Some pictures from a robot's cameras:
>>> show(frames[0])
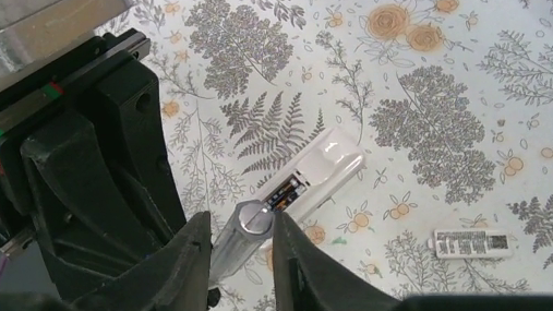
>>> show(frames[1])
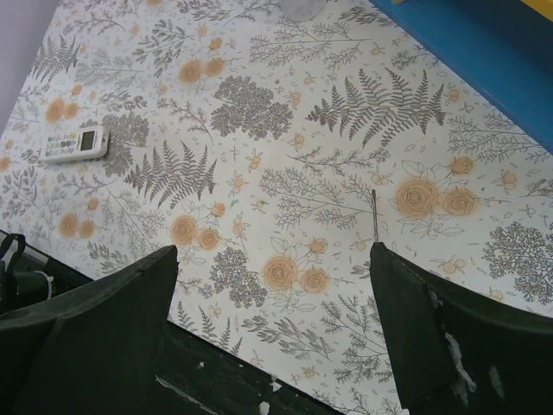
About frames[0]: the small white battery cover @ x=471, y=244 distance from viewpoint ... 338 millimeters
